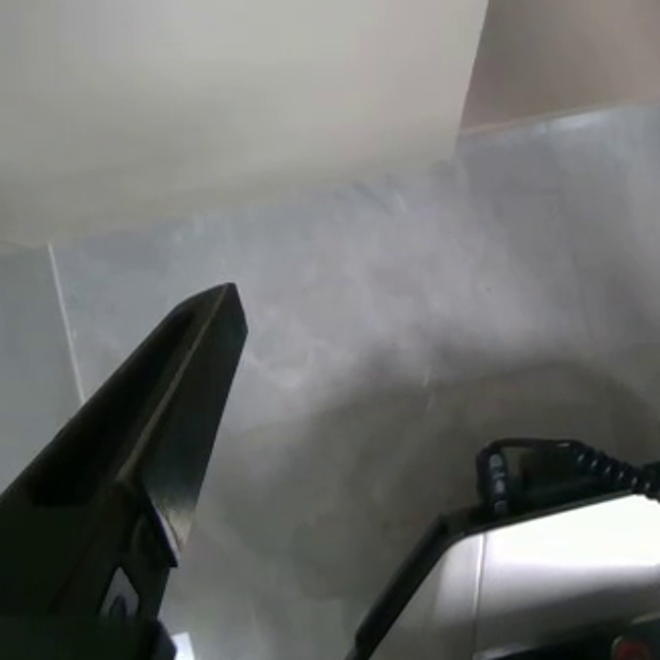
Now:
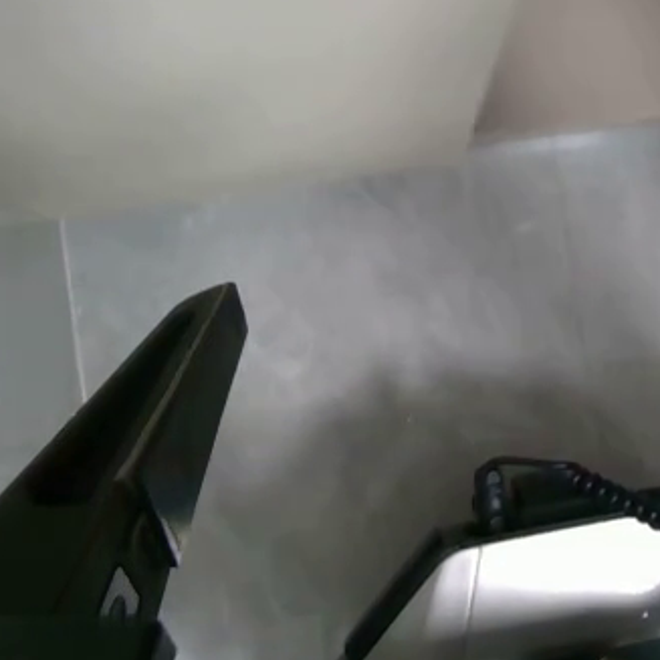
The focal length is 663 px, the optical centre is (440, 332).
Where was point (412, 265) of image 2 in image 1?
[409, 262]
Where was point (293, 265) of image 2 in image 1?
[288, 270]
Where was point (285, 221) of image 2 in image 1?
[276, 225]
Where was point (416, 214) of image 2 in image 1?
[410, 210]
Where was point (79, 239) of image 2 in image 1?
[69, 257]
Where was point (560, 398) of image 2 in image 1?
[569, 390]
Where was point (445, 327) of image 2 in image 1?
[446, 325]
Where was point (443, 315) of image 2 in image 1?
[444, 313]
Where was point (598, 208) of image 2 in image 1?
[598, 192]
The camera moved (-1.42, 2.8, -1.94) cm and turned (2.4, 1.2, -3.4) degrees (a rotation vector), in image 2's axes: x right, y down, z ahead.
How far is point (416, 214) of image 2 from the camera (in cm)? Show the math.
Match in image 1: (410, 210)
Lens distortion: small
Without the rotation = (410, 210) rotated by (-2.4, -1.2, 3.4) degrees = (403, 236)
Shift in y = 236 - 214 = 22 px
Pixels from centre = 236 - 332 = -96 px
Depth = (focal length * move down - pixels from centre * move ahead) / shift = (663 * 2.8 - (-96) * (-1.94)) / 22 = (1856.4 - 186.24) / 22 = 1670.16 / 22 = 75.9 cm
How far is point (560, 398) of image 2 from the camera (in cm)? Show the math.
Match in image 1: (569, 390)
Lens distortion: small
Without the rotation = (569, 390) rotated by (-2.4, -1.2, 3.4) degrees = (551, 425)
Shift in y = 425 - 398 = 27 px
Pixels from centre = 425 - 332 = 93 px
Depth = (focal length * move down - pixels from centre * move ahead) / shift = (663 * 2.8 - 93 * (-1.94)) / 27 = (1856.4 - (-180.42)) / 27 = 2036.82 / 27 = 75.4 cm
